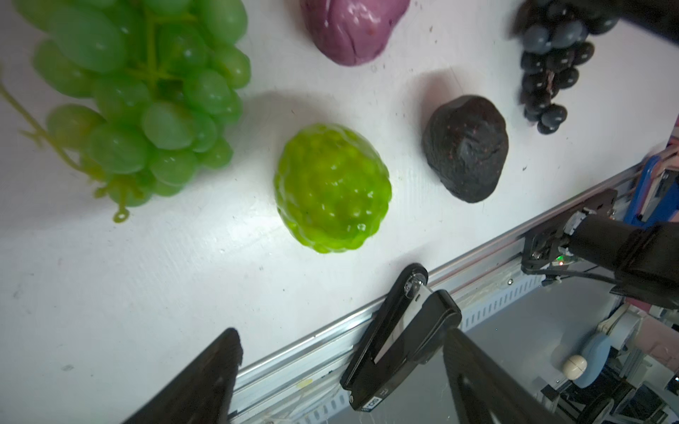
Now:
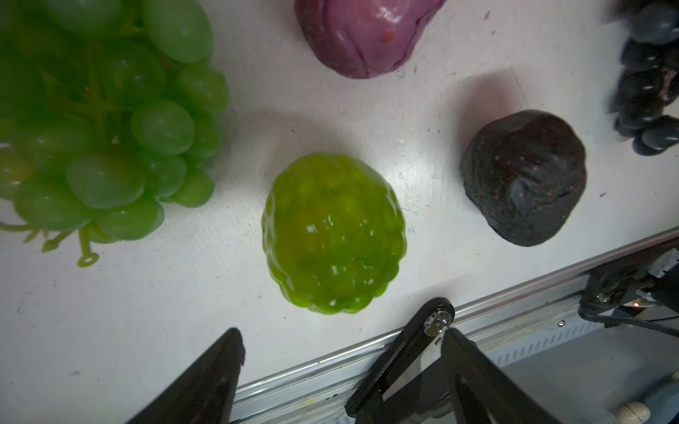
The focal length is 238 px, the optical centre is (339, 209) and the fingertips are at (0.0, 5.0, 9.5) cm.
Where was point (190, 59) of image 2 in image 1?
[229, 41]
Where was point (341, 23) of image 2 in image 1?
[341, 19]
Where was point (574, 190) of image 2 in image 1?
[501, 148]
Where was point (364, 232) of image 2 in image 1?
[363, 171]
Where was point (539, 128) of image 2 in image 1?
[474, 105]
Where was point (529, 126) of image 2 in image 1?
[467, 103]
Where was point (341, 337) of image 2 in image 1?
[334, 308]
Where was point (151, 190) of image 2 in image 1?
[195, 142]
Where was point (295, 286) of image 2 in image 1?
[313, 223]
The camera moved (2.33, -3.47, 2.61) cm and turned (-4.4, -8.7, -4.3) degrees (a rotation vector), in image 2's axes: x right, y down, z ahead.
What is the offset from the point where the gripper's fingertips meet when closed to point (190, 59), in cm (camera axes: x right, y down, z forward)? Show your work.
Same point in image 1: (229, 41)
Lens distortion: small
Corrected for the turn = (229, 41) rotated by (4.4, 8.7, 4.3) degrees = (279, 16)
Disparity in x = 279 − 190 = 89 px
Pixels from centre = 279 − 339 = -60 px
Depth = (focal length × move right − pixels from centre × move ahead) ÷ disparity = (238 × 2.33 − (-60) × 2.61) ÷ 89 = (554.54 − (-156.6)) ÷ 89 = 711.14 ÷ 89 = 8.0 cm
Right of the camera ≈ -5.0 cm
Down from the camera ≈ -4.7 cm
Offset = (right, down, depth) − fingertips = (-5.0, -4.7, 8.0) − (0.0, 5.0, 9.5) = (-5.0, -9.7, -1.5) cm
Is that point where the fingertips would close? no
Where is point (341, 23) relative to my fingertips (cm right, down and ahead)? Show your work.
Same point in image 1: (341, 19)
Lens distortion: small
Corrected for the turn = (341, 19) rotated by (4.4, 8.7, 4.3) degrees = (395, -15)
Disparity in x = 395 − 341 = 54 px
Pixels from centre = 395 − 339 = 56 px
Depth = (focal length × move right − pixels from centre × move ahead) ÷ disparity = (238 × 2.33 − 56 × 2.61) ÷ 54 = (554.54 − 146.16) ÷ 54 = 408.38 ÷ 54 = 7.6 cm
Right of the camera ≈ 0.1 cm
Down from the camera ≈ -5.5 cm
Offset = (right, down, depth) − fingertips = (0.1, -5.5, 7.6) − (0.0, 5.0, 9.5) = (0.1, -10.5, -1.9) cm
Is that point where the fingertips would close? no
